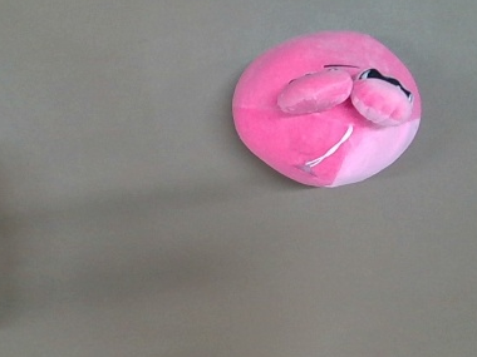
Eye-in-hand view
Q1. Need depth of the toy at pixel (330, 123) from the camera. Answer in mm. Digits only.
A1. 439

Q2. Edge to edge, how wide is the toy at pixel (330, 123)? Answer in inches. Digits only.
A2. 6.6

